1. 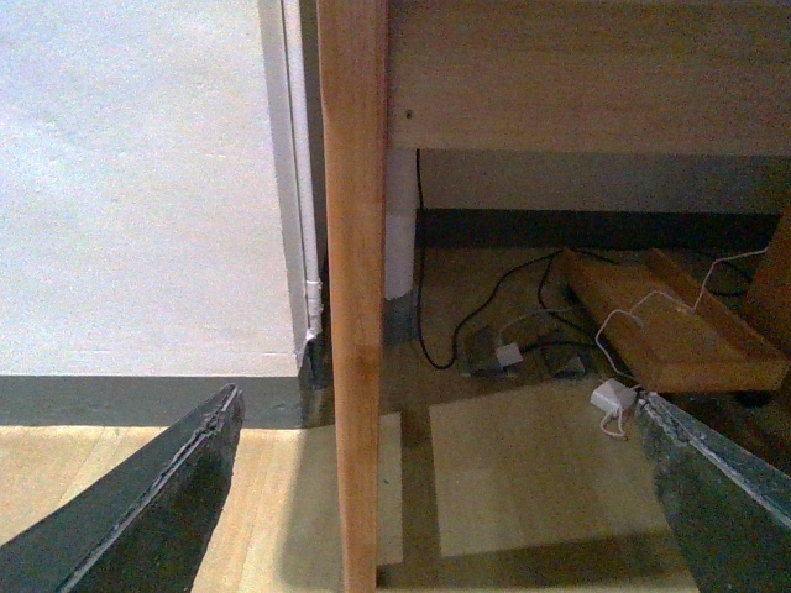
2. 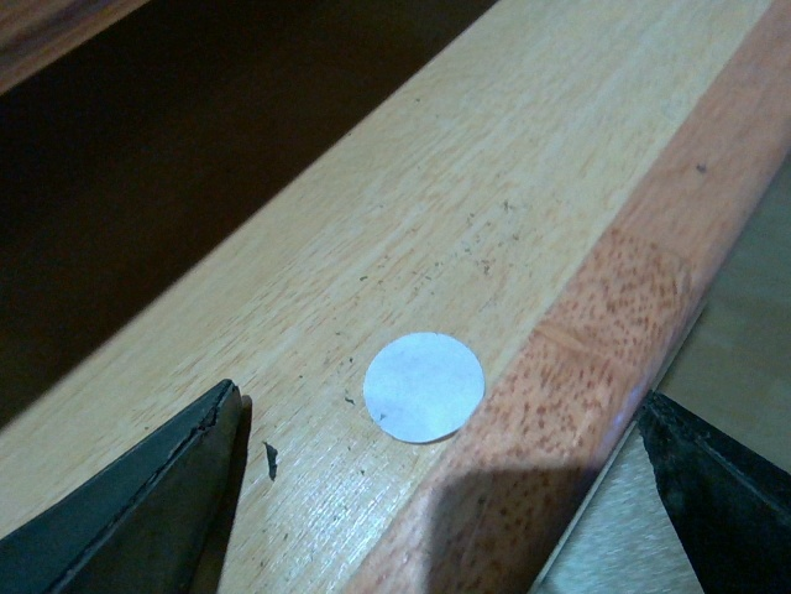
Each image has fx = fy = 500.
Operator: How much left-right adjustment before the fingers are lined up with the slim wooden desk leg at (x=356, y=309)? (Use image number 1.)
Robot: 37 millimetres left
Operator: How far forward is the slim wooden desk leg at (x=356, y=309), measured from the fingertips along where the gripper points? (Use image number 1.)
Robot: 236 millimetres
